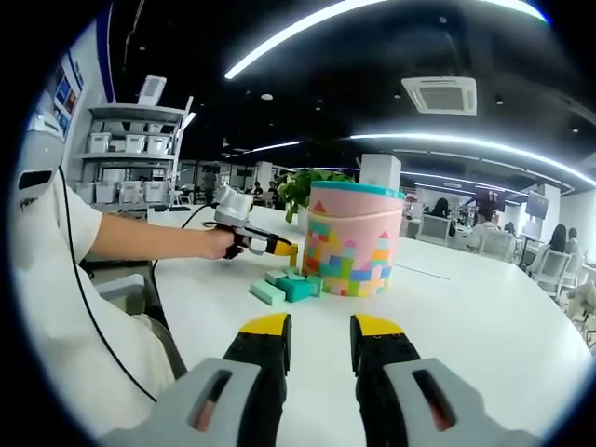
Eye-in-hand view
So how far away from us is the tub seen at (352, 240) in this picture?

32.8 centimetres or so.

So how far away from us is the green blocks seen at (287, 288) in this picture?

31.1 centimetres or so.

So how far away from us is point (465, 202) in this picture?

446.7 centimetres or so.

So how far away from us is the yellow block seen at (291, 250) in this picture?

39.2 centimetres or so.

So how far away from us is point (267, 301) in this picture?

29.2 centimetres or so.

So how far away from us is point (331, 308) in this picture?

29.9 centimetres or so.

